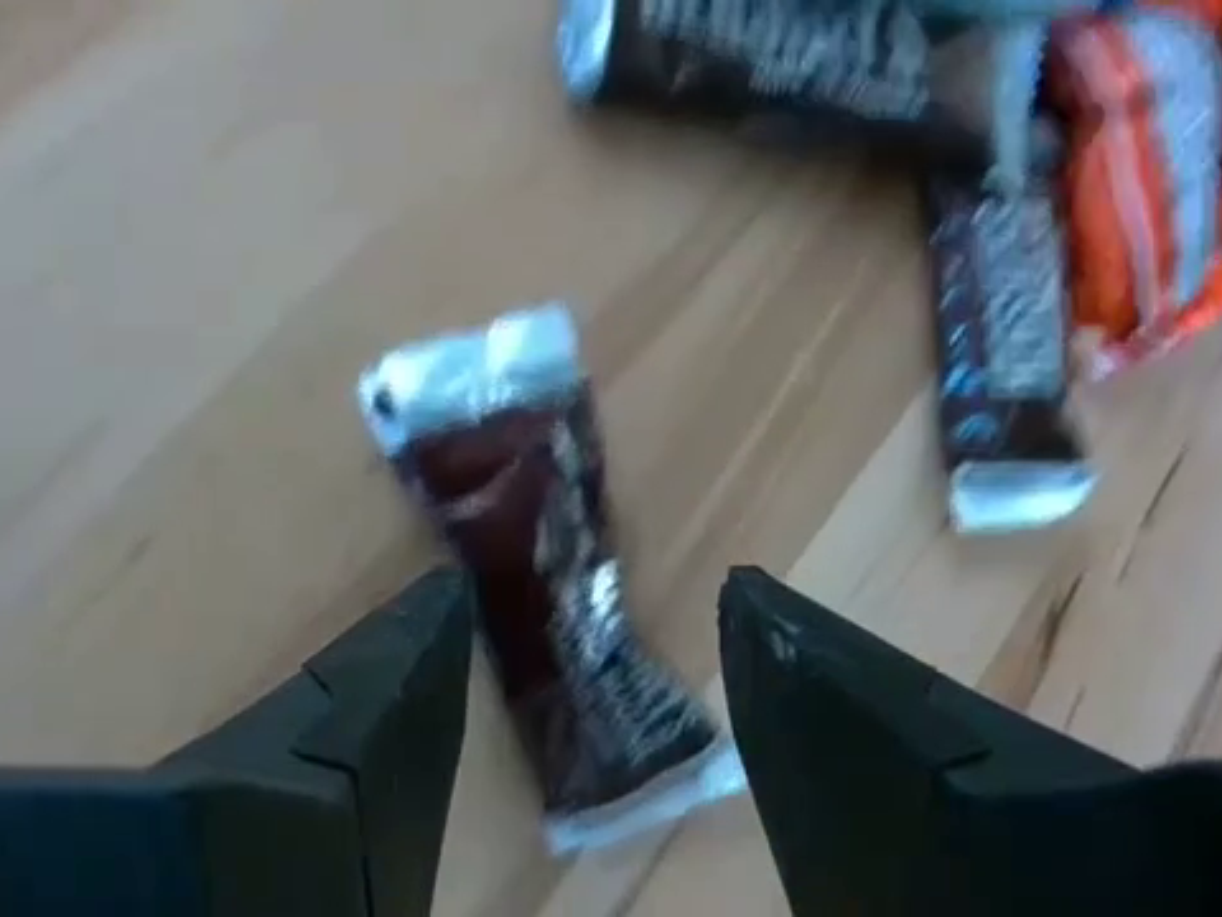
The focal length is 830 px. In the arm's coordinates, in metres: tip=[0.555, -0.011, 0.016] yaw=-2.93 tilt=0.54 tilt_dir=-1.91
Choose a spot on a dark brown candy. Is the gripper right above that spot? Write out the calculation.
Dark brown candy: pixel (528, 566)
Spot straight below the gripper: (585, 605)
Gap right in the image ≈ -0.009 m
Gap up in the image ≈ 0.005 m
Image right, in the arm's axes = (cos(yaw), sin(yaw)) = (cos(-2.93), sin(-2.93)) = (-0.978, -0.210)
Image up, in the arm's axes = (-sin(yaw), cos(yaw)) = (0.210, -0.978)
Move = gap right × image right + gap up × image up = -0.009 × (-0.978, -0.210) + 0.005 × (0.210, -0.978) = (0.010, -0.003) m
New position = tip + move = (0.555, -0.011) + (0.010, -0.003) = (0.565, -0.014) m
Distance to move = √(0.010² + (-0.003)²) = 0.010 m
Lined up (within 0.02 m)? 0.010 < 0.02, so yes
